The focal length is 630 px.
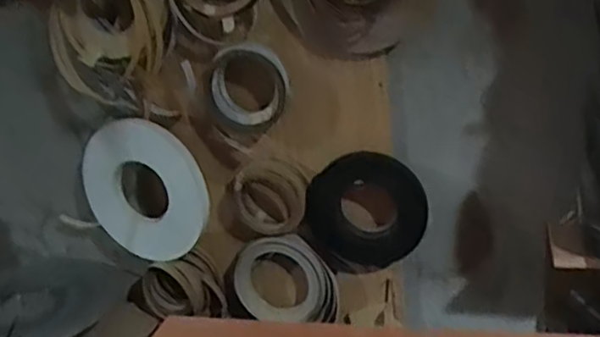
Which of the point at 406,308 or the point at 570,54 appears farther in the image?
the point at 406,308

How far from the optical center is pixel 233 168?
153.7cm

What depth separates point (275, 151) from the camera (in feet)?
4.733

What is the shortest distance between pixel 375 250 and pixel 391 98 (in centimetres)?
35.7

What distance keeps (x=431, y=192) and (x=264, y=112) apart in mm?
421

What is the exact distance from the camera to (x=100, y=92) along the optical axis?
153.9 centimetres

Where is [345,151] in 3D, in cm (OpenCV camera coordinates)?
(10.5, -3.8, 147.0)

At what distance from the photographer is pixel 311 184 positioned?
1441mm

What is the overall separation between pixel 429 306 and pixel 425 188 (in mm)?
285

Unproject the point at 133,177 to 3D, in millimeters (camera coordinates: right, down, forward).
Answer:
(-409, 22, 1556)

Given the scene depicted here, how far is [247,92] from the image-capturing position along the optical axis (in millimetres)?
1429

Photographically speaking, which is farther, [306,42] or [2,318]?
[2,318]

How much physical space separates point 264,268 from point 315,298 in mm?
142

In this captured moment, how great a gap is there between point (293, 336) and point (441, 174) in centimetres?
49.2

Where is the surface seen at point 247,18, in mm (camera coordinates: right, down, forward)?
(-116, -328, 1384)

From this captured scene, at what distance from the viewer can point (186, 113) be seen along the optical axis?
151.1cm

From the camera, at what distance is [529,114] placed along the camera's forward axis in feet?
4.428

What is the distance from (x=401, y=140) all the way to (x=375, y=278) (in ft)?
1.100

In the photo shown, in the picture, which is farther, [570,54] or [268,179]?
[268,179]

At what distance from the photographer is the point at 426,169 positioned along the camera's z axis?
1.434 m

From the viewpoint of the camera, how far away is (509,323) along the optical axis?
1484 mm
